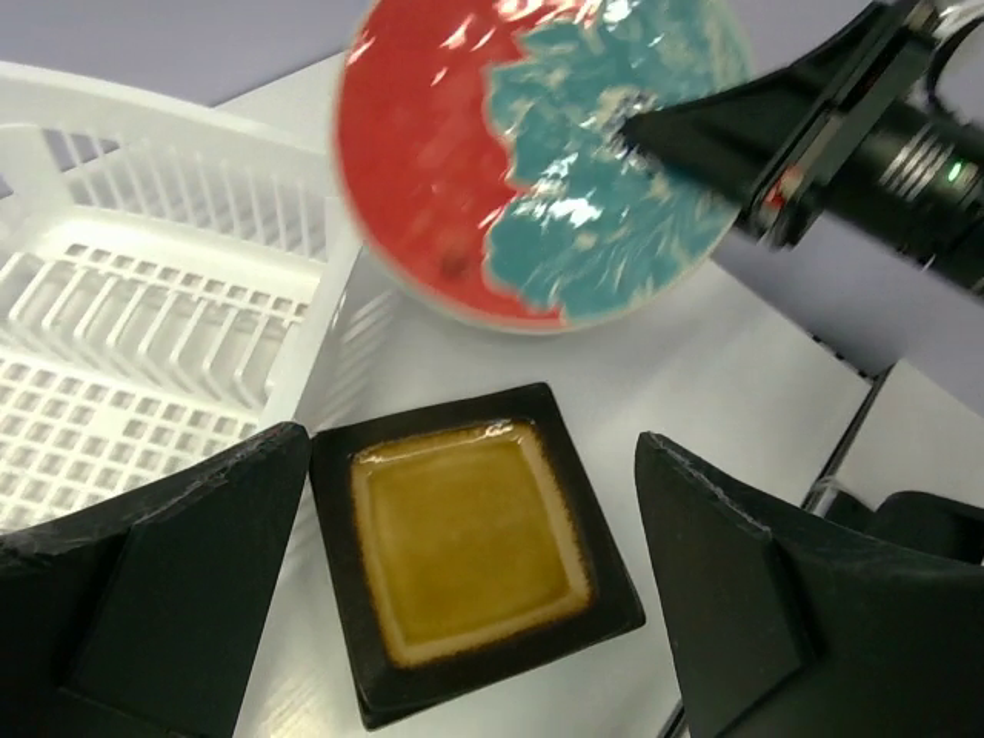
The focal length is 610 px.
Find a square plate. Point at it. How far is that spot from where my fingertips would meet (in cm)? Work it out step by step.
Where the fingertips would meet: at (467, 442), depth ≈ 14.9 cm
Square plate: at (477, 565), depth ≈ 43.7 cm
Forward = object depth − fingertip depth = 43.7 − 14.9 = 28.8 cm
Right of the fingertips ≈ -0.5 cm
Down from the fingertips ≈ 12.1 cm
Distance = √(forward² + right² + down²) = √(28.8² + (-0.5)² + 12.1²) = 31.2 cm
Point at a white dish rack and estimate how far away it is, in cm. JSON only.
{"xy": [186, 311], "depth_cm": 49.7}
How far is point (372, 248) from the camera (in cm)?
30.3
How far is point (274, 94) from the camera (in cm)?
65.8
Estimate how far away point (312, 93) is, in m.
0.669
